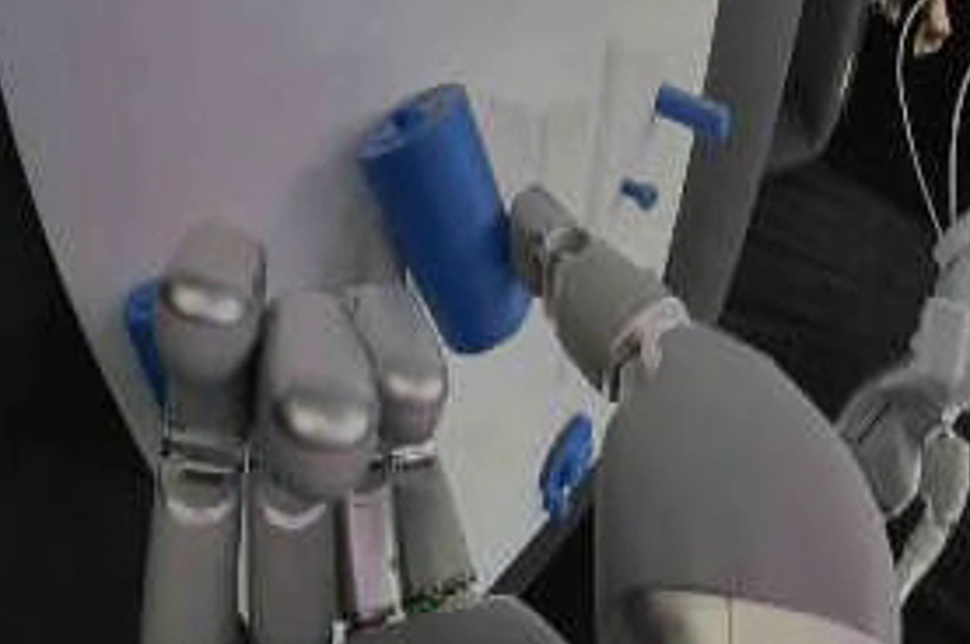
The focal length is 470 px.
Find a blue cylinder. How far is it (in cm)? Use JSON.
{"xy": [425, 166], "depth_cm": 12.3}
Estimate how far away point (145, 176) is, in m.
0.092
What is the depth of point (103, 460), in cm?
10.9
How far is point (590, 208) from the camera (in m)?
0.249
